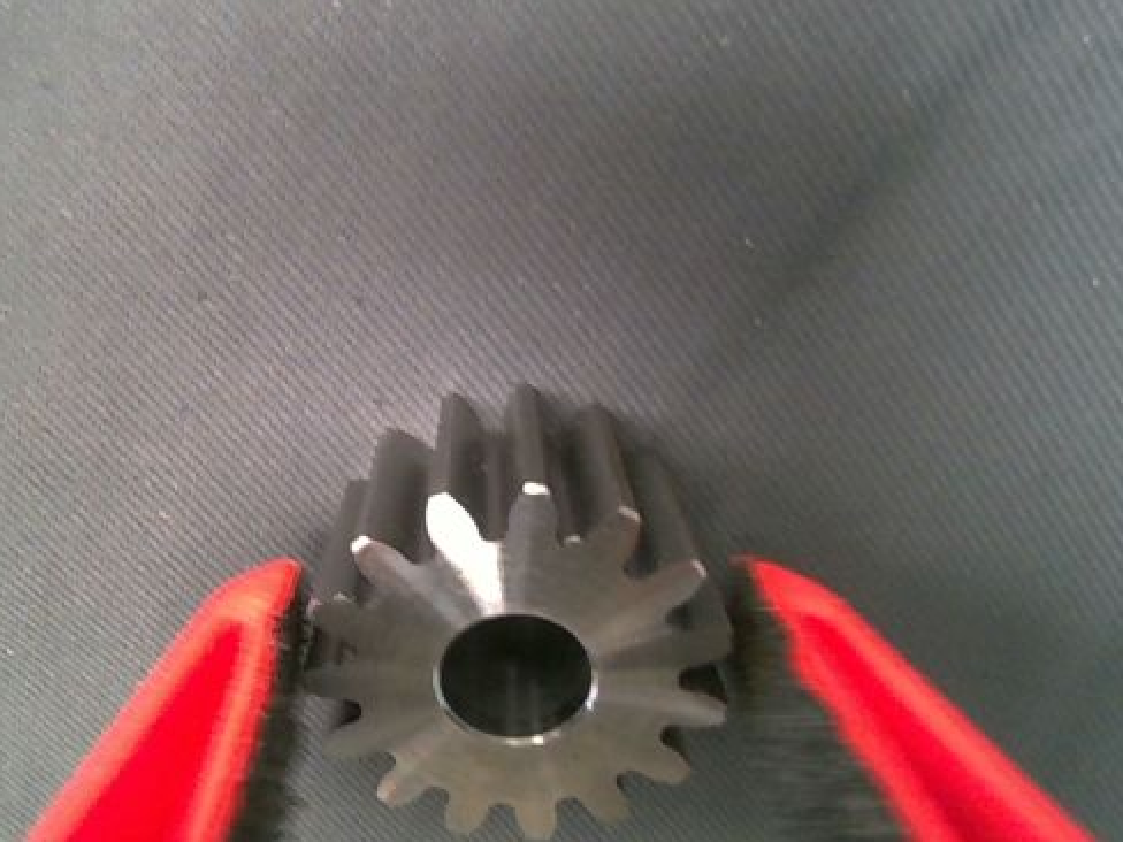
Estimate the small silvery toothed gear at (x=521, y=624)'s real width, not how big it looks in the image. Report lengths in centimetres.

3.8 cm

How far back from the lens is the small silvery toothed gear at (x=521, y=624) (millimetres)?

88 mm

